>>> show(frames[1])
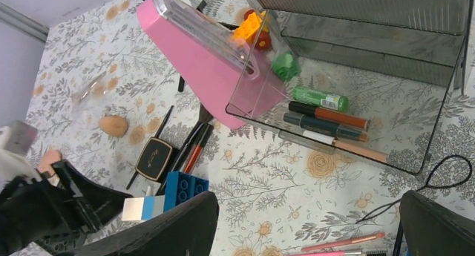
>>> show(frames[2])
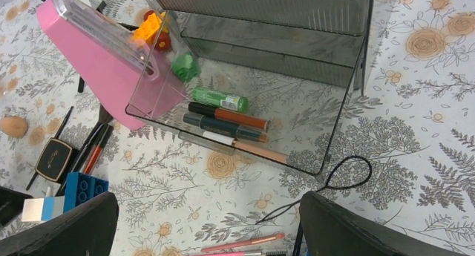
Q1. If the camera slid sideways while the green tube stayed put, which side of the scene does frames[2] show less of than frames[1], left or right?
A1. Left

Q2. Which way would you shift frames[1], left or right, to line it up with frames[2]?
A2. Left

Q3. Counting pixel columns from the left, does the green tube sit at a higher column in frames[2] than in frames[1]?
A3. No

